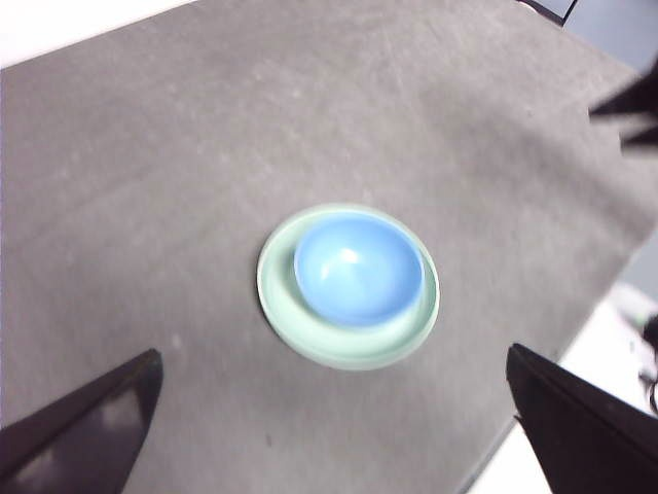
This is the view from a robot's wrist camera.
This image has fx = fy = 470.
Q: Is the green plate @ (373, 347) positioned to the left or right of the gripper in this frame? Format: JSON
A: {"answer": "right"}
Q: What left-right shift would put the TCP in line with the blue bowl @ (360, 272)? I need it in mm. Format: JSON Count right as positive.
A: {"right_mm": 26}
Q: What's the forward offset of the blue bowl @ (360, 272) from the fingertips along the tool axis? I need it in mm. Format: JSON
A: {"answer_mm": 391}
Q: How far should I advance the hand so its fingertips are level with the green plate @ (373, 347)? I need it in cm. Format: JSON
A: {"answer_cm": 31.6}
